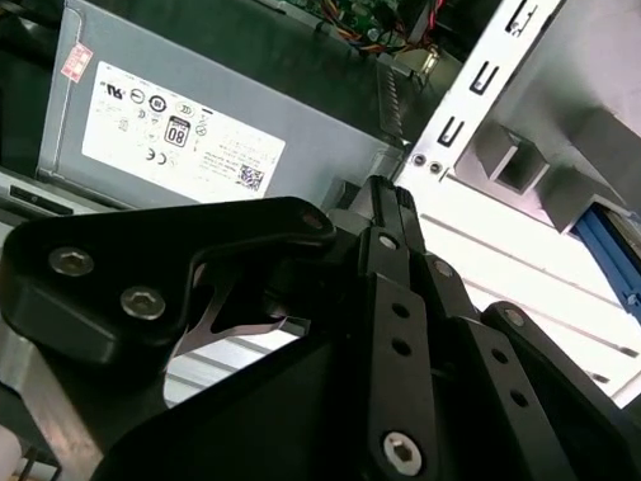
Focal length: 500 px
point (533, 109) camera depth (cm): 34
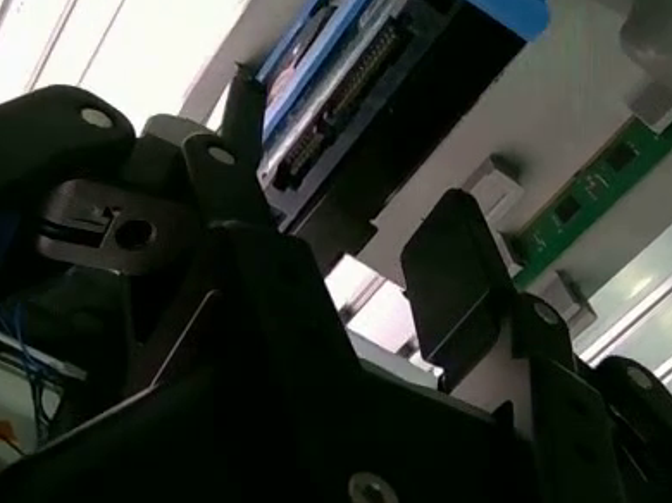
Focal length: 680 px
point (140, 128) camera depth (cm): 29
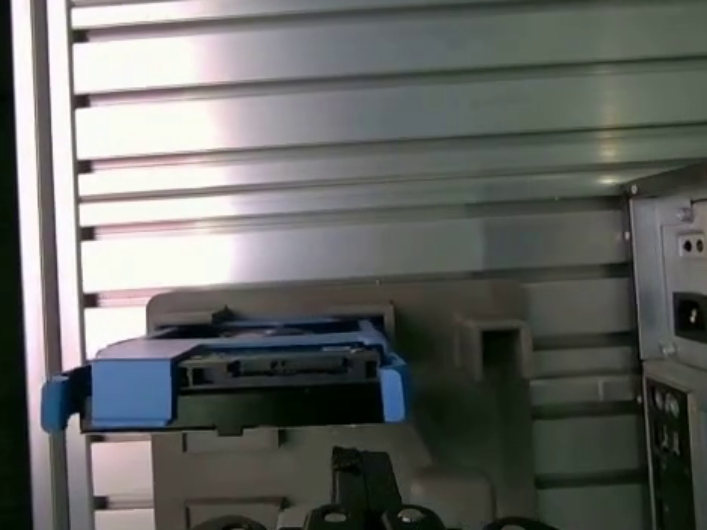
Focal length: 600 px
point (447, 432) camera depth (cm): 35
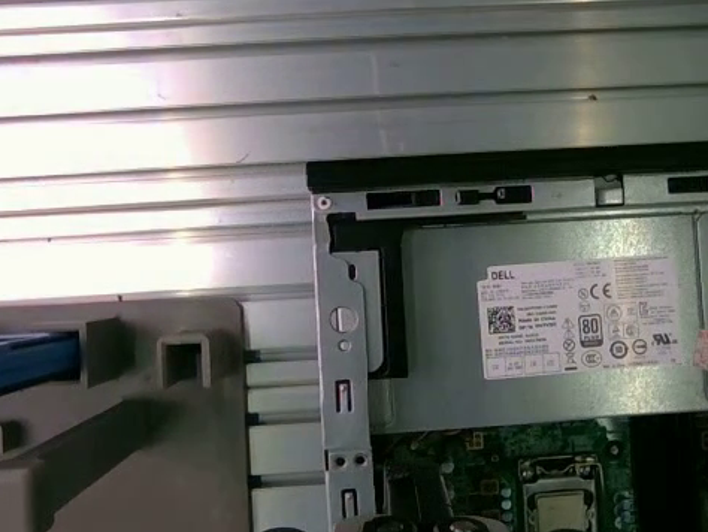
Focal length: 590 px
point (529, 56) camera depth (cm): 38
